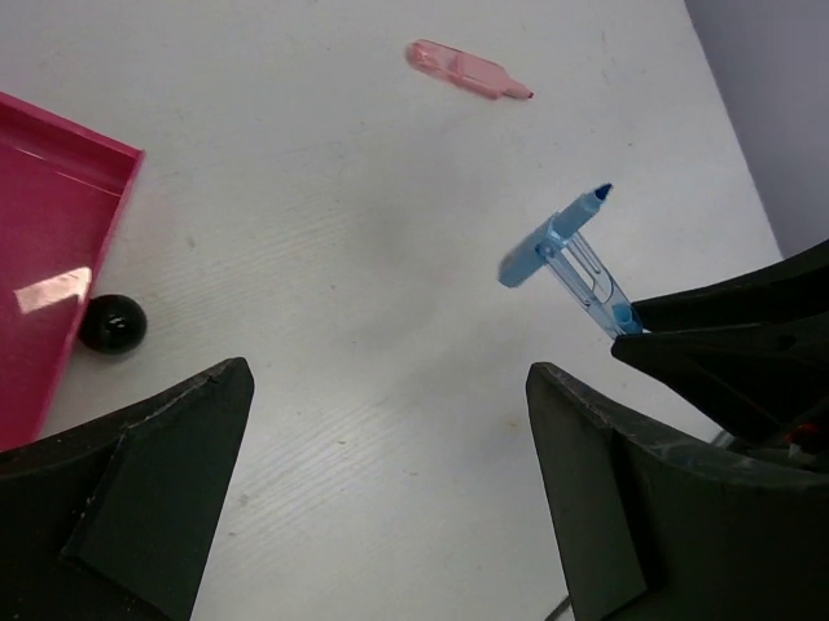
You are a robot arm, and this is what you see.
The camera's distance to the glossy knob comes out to 24.0 cm.
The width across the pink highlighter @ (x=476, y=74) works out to 2.9 cm.
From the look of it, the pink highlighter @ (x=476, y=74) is 40.0 cm from the camera.
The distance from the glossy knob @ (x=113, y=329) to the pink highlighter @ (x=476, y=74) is 32.0 cm.
